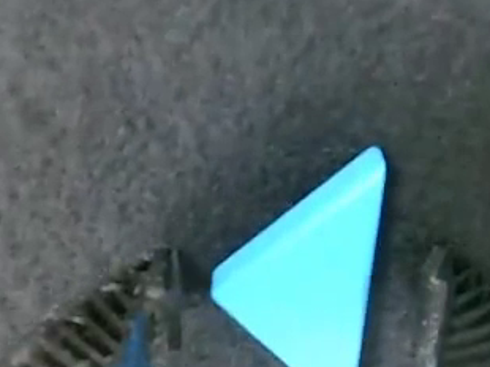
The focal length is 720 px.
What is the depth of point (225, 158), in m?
0.112
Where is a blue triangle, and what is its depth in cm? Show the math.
Position in the image: (293, 285)
Endpoints: (225, 261), (369, 282)
Size in the image = sqrt((369 - 225)^2 + (282 - 261)^2) = 146 px
Real size: about 2.4 cm
Distance from the camera = focal length * real size / size in the image = 720 * 2.4 / 146 = 11.8 cm
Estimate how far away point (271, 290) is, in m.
0.119
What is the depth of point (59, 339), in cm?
10.3
